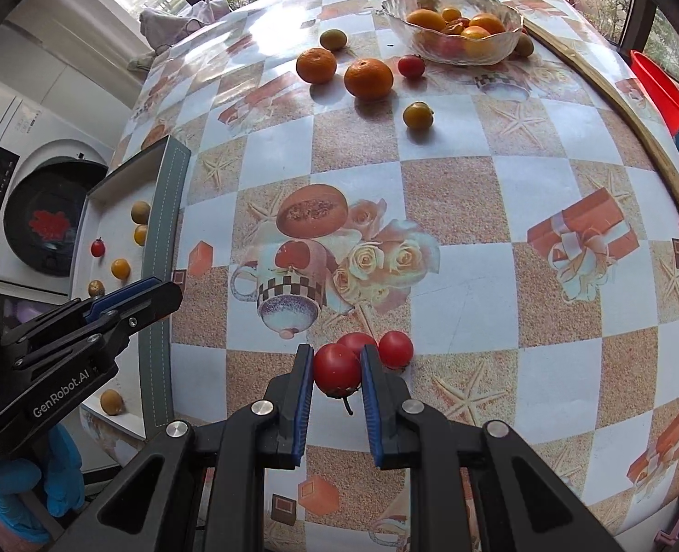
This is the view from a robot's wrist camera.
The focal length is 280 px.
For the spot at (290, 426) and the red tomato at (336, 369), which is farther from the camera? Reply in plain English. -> The red tomato at (336, 369), I'd say.
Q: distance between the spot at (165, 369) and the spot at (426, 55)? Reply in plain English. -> Approximately 13.7 inches.
